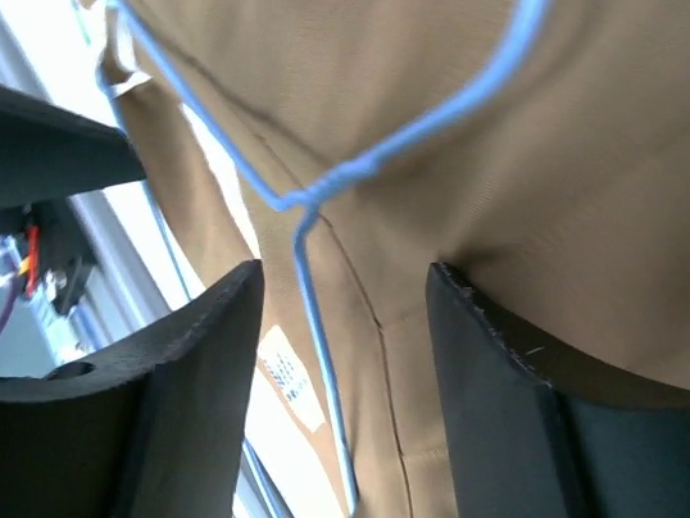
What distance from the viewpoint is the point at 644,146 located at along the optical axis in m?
0.124

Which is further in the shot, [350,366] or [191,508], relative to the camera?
[350,366]

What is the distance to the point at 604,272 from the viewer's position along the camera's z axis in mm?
135

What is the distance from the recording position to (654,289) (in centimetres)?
12.9

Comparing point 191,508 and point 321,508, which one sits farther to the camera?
point 321,508

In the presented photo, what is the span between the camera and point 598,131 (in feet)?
0.425

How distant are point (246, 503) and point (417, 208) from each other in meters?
0.185

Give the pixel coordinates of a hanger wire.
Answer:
[330, 384]

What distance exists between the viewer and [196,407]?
99 millimetres

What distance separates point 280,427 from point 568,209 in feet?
0.550

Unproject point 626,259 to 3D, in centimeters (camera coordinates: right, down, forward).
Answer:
(7.4, 0.0, 13.1)

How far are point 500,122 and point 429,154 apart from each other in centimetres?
2.6

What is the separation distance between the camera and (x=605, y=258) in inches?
5.27

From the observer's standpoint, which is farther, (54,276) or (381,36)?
(54,276)

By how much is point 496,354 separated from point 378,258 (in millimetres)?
92

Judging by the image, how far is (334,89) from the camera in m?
0.181

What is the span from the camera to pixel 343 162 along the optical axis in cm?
18.7

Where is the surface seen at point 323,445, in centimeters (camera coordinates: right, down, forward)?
(-0.8, 7.9, 21.5)
